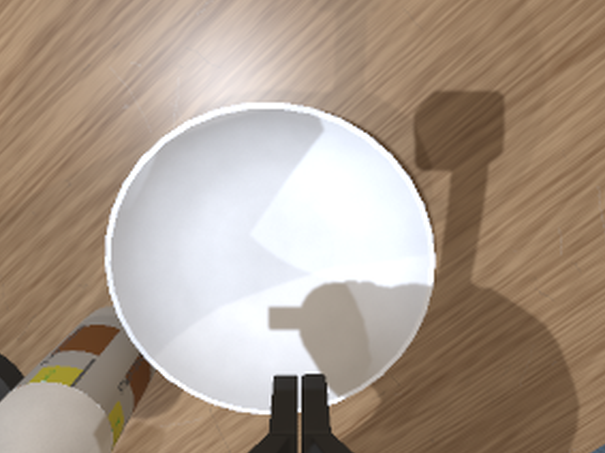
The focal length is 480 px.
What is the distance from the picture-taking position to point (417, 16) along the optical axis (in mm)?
275

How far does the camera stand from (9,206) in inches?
11.80

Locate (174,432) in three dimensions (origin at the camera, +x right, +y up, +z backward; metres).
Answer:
(-0.095, -0.153, -0.340)

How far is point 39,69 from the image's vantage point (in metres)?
0.281

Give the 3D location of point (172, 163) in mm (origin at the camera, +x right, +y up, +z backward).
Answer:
(-72, 34, -265)

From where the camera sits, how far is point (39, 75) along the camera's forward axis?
28.2cm

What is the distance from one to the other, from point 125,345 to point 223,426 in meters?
0.108

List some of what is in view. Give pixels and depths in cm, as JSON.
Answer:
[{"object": "bowl", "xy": [268, 255], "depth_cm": 30.3}, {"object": "bottle", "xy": [45, 441], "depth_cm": 20.0}]

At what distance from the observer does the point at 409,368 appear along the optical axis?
12.88 inches

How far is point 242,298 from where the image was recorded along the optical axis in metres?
0.310

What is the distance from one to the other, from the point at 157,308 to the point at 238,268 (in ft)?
0.184

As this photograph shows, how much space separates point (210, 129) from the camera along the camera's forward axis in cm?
25.6

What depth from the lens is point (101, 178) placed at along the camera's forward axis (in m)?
0.296
